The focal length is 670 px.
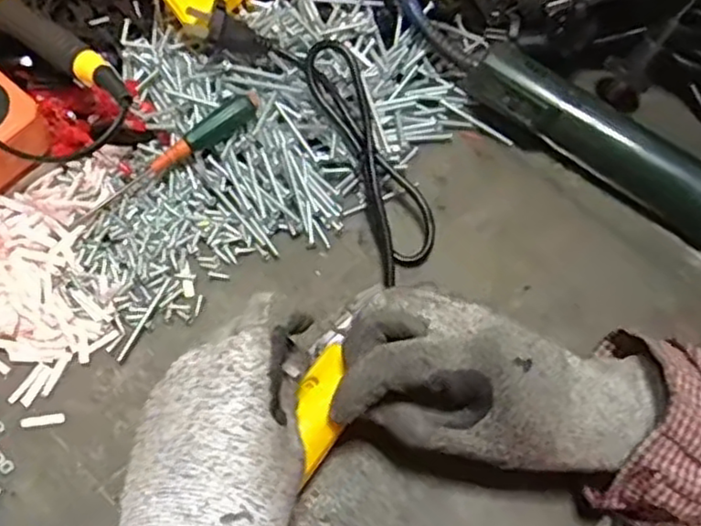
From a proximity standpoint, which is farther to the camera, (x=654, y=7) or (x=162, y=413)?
(x=654, y=7)

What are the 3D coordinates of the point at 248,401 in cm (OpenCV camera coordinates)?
(-4.0, 5.3, 25.3)

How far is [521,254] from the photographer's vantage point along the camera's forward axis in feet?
1.427

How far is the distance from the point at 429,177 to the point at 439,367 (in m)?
0.186

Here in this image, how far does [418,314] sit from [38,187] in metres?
0.242

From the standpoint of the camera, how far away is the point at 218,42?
0.417 m

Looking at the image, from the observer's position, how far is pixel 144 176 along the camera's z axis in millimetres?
415

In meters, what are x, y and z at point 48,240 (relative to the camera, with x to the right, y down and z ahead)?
(-0.179, -0.013, 0.387)

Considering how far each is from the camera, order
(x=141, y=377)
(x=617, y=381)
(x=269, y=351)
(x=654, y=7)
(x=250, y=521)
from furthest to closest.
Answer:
(x=654, y=7), (x=141, y=377), (x=617, y=381), (x=269, y=351), (x=250, y=521)

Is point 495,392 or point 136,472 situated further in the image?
point 495,392

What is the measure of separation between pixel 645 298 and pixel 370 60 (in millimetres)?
233

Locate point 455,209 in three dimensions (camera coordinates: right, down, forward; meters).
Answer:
(0.066, -0.033, 0.440)

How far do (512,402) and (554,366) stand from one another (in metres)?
0.030

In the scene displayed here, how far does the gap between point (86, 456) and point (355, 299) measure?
0.577ft

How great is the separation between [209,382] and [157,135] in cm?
22.3

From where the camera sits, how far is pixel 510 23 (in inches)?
19.11

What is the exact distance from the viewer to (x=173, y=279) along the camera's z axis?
39.5cm

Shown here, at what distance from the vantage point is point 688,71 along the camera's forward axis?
0.491m

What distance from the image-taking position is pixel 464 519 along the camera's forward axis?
0.353 meters

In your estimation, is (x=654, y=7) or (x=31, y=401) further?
(x=654, y=7)

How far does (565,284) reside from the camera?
429 millimetres

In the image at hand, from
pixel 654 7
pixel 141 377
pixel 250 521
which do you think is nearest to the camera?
pixel 250 521

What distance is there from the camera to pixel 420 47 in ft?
1.595
